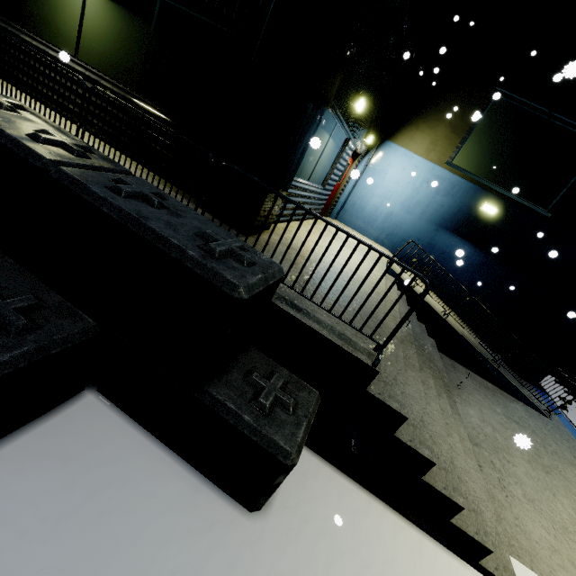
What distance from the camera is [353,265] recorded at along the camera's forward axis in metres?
6.47

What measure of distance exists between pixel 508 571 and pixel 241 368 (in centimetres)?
372

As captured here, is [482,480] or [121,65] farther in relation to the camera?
[121,65]

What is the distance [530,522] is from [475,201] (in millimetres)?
9788

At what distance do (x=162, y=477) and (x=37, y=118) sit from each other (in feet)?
13.0

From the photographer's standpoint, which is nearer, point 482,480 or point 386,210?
point 482,480

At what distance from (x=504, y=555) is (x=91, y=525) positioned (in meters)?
4.32

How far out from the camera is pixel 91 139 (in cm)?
511

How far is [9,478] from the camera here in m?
2.02

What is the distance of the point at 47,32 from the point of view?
5.30 meters

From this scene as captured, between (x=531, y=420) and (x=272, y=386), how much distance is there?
8725 mm

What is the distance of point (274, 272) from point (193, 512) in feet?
6.93

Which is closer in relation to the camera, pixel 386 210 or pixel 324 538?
pixel 324 538

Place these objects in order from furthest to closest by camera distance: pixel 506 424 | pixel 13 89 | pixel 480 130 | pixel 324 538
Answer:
pixel 480 130 > pixel 506 424 > pixel 13 89 > pixel 324 538

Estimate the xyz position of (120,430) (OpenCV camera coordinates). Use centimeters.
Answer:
(-153, 130, 262)

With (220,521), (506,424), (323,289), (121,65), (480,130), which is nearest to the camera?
(220,521)

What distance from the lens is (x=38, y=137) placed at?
103 inches

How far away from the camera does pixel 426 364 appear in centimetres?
567

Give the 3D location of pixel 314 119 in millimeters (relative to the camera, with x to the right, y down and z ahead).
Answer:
(411, -2612, 4457)

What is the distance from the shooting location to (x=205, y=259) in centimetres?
218

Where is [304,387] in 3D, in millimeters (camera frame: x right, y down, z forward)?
(177, 1056, 3059)

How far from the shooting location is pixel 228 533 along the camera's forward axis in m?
2.36

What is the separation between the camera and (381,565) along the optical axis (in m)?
2.69
